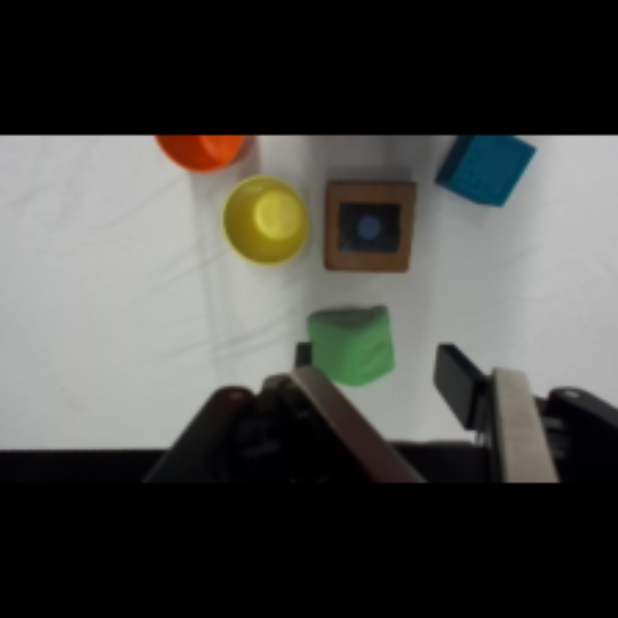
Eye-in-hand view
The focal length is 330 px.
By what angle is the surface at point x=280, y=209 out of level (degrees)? 1°
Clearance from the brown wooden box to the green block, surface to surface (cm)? 5.8 cm
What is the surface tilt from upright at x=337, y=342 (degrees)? 58°
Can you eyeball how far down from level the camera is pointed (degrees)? 71°
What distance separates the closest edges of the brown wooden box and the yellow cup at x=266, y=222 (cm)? 2.0 cm
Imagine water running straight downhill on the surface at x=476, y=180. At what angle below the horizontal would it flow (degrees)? 1°
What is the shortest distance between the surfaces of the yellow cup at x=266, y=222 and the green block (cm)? 8.2 cm
